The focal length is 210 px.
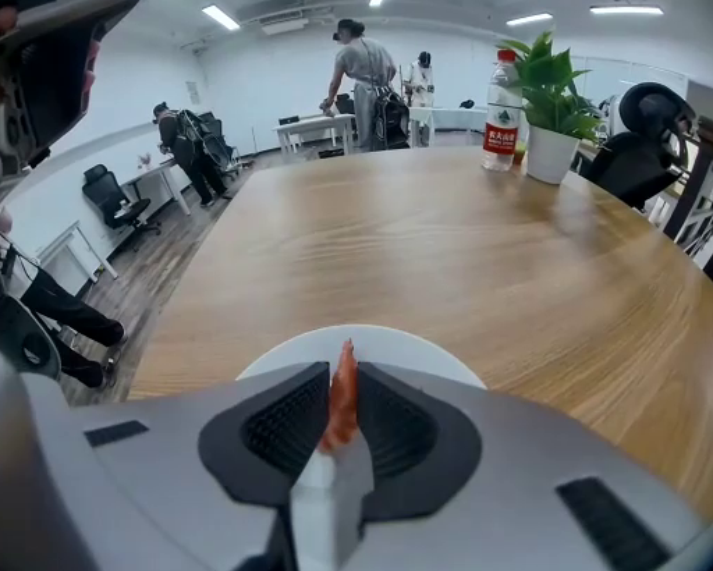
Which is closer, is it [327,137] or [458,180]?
[458,180]

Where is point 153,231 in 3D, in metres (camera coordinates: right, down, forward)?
(-2.765, -0.663, 2.112)

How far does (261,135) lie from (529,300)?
6.095 m

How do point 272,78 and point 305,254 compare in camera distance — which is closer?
point 305,254

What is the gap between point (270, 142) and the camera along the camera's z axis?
14.415 feet

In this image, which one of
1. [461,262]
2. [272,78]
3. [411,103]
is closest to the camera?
[461,262]

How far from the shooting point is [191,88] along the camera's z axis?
104.60 inches

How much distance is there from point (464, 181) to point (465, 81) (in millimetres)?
6048

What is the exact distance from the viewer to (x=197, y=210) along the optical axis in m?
2.390

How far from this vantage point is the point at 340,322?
0.161m

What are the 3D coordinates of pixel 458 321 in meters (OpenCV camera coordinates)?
(0.076, 0.027, 0.151)

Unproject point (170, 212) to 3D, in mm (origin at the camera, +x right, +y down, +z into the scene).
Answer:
(-2942, -1092, 2515)

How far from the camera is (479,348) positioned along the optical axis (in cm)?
13.5

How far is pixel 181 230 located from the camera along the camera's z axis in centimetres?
203.1

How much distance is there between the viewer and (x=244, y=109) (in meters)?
3.667

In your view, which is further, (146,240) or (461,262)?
(146,240)

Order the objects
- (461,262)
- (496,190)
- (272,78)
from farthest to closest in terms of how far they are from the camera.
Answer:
1. (272,78)
2. (496,190)
3. (461,262)

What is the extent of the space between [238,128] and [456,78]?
5.514 meters

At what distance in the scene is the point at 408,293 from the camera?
17.4 centimetres

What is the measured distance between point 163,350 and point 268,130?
5.933m

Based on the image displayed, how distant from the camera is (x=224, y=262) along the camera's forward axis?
22.7 cm

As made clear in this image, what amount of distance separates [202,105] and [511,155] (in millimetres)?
6210

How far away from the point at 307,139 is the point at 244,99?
1882 mm
